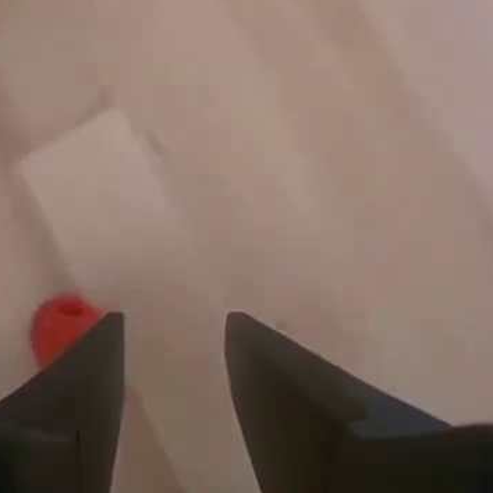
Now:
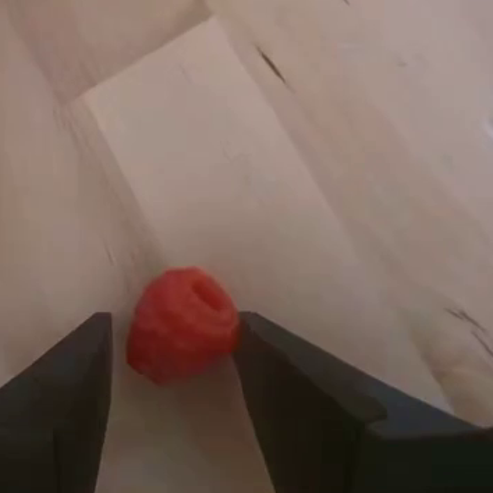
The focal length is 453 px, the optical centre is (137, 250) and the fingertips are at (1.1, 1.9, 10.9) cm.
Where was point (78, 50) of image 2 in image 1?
[15, 129]
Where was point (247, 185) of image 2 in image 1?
[138, 233]
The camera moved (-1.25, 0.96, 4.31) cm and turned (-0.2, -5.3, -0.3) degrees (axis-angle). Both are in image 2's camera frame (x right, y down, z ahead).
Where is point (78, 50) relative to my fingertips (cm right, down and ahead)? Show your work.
In image 1: (15, 129)
Lens distortion: small
Corrected for the turn = (15, 129) rotated by (0.2, 5.3, 0.3) degrees = (60, 129)
Shift in y = 129 - 50 = 79 px
Pixels from centre = 129 - 250 = -121 px
Depth = (focal length * move down - pixels from centre * move ahead) / shift = (453 * 0.96 - (-121) * 4.31) / 79 = (434.88 - (-521.51)) / 79 = 956.39 / 79 = 12.1 cm
Right of the camera = (x - centre x) * depth / focal length = (78 - 137) * 12.1 / 453 = -1.6 cm
Down from the camera = (y - centre y) * depth / focal length = (50 - 250) * 12.1 / 453 = -5.3 cm
From the fingertips = (right, down, depth) - fingertips = (-1.6, -5.3, 12.1) - (1.1, 1.9, 10.9) = (-2.7, -7.2, 1.2) cm
Between the fingers? no
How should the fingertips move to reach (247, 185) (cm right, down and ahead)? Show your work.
In image 1: (138, 233)
Lens distortion: small
Corrected for the turn = (138, 233) rotated by (0.2, 5.3, 0.3) degrees = (180, 231)
Shift in x = 180 - 247 = -67 px
Pixels from centre = 180 - 137 = 43 px
Depth = (focal length * move right - pixels from centre * move ahead) / shift = (453 * (-1.25) - 43 * 4.31) / (-67) = (-566.25 - 185.33) / (-67) = -751.58 / (-67) = 11.2 cm
Right of the camera = (x - centre x) * depth / focal length = (247 - 137) * 11.2 / 453 = 2.7 cm
Down from the camera = (y - centre y) * depth / focal length = (185 - 250) * 11.2 / 453 = -1.6 cm
From the fingertips = (right, down, depth) - fingertips = (2.7, -1.6, 11.2) - (1.1, 1.9, 10.9) = (1.6, -3.5, 0.3) cm
Between the fingers? no
